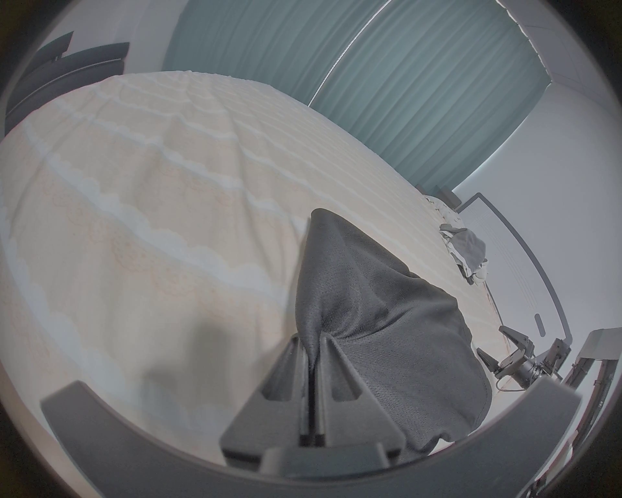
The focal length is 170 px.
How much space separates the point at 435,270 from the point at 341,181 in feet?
0.91

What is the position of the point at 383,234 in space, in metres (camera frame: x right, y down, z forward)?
(0.115, -0.023, 0.251)

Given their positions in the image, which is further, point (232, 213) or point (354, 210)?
point (354, 210)

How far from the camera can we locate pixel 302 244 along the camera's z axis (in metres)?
0.14

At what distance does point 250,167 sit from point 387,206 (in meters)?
0.31

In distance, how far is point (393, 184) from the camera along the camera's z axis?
619 mm

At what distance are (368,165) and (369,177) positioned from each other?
0.609 ft

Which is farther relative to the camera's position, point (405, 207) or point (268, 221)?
point (405, 207)

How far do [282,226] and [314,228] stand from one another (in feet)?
0.09

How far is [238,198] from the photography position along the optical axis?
131mm

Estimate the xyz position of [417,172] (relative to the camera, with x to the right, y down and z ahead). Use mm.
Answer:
(1086, -781, 1449)

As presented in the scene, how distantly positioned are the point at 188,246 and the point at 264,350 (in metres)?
0.07

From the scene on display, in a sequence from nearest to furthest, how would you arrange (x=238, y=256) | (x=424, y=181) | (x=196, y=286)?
(x=196, y=286) → (x=238, y=256) → (x=424, y=181)

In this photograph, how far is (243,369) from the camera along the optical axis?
0.219 feet

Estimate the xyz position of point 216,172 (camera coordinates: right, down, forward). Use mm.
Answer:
(-85, -70, 132)

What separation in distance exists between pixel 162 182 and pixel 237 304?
0.351ft

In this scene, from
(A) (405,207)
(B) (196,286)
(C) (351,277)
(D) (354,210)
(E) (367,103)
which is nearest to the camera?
(B) (196,286)

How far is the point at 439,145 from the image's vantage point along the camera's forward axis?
1191mm

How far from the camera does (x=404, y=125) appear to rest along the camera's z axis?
1.16 meters

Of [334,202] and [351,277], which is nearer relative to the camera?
[351,277]

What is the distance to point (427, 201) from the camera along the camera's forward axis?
47.03 inches

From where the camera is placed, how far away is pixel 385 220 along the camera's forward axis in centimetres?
29.2

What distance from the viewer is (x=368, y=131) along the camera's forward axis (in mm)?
1260
